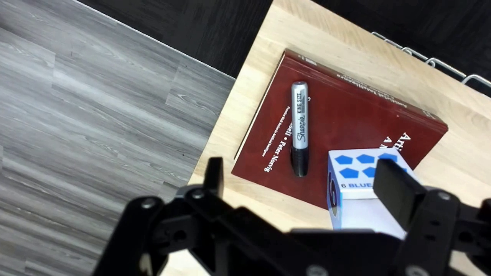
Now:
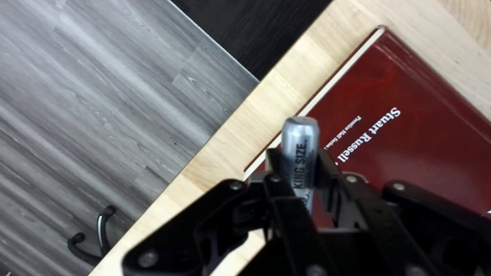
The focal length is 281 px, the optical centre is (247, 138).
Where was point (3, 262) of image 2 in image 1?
out of view
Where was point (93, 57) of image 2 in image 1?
[91, 100]
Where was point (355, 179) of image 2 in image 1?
on the gripper
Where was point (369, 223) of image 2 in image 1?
on the gripper
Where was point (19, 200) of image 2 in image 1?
[61, 242]
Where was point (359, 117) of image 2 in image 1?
[288, 107]
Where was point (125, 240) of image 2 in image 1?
hidden
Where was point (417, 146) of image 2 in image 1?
[328, 114]
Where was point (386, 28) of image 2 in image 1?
[286, 52]
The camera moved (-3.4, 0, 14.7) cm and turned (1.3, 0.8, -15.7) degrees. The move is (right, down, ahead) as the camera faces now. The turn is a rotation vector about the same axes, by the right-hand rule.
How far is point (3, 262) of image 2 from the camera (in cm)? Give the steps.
Same point in image 1: out of view, so can't triangulate
Estimated depth ~ 207.7 cm
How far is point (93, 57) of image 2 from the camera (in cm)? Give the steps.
Same point in image 1: (91, 100)
Lens distortion: small
With the camera's turn undone = (91, 100) rotated by (-1.3, -0.8, 15.7) degrees = (102, 65)
Parallax in x = 102 - 93 = 9 px, too small to triangulate
Estimated depth ~ 126.0 cm
